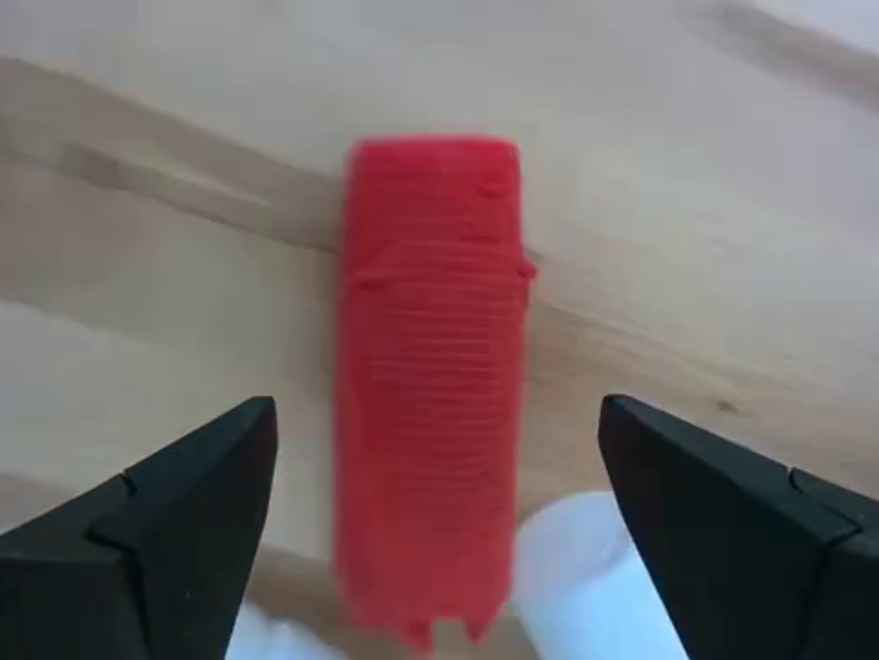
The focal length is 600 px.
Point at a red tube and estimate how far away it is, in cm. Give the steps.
Location: (429, 367)
Endpoints: (334, 384), (519, 399)
Size in the image = sqrt((519 - 334)**2 + (399 - 384)**2) = 186 px
True size ~ 4.0 cm
Depth = focal length * true size / size in the image = 600 * 4.0 / 186 = 12.9 cm
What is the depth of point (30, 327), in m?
0.15
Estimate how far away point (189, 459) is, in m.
0.08
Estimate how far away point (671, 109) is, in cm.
15.4
